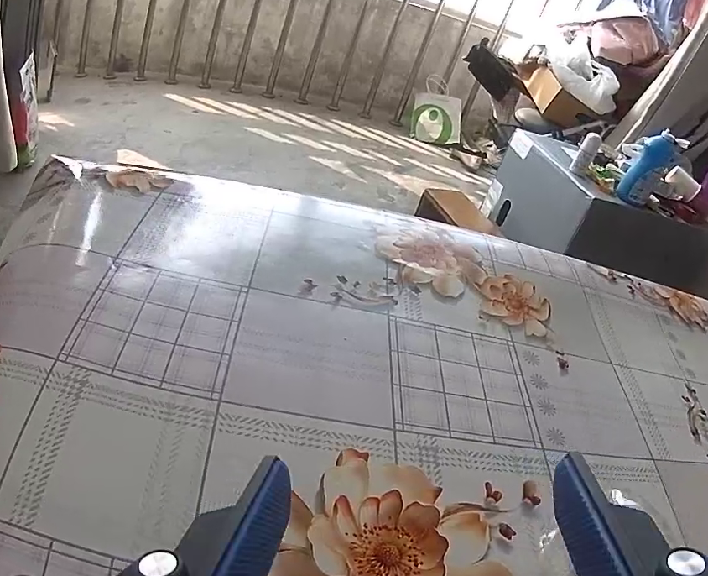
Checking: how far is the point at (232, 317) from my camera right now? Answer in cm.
32.5
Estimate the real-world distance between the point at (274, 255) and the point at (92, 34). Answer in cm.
221.9
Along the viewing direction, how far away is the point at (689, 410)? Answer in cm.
36.7
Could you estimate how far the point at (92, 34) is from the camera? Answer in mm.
1912
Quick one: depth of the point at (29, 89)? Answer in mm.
1203
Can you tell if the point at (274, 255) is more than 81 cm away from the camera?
nope
